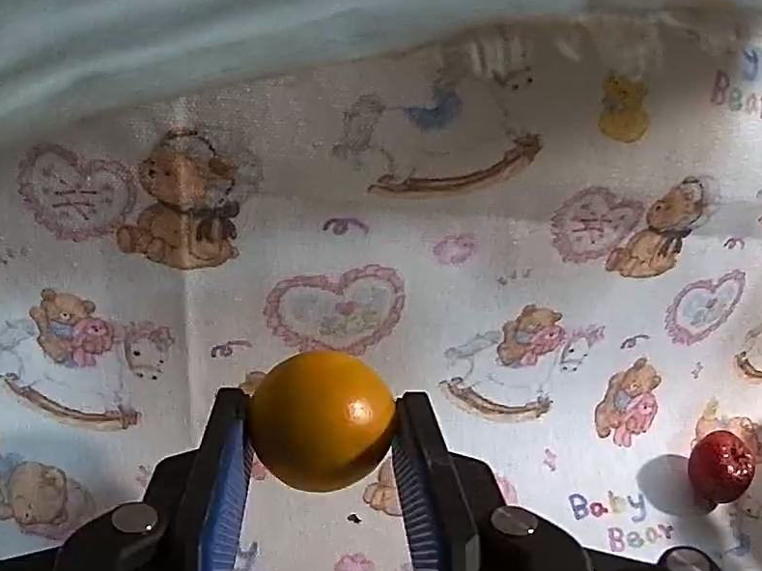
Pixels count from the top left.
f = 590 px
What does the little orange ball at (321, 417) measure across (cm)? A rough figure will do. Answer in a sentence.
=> My estimate is 3 centimeters.
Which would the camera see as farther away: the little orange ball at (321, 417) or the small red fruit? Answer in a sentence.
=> That would be the small red fruit.
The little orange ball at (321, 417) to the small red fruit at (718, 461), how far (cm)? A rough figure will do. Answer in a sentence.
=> That's roughly 16 centimeters.
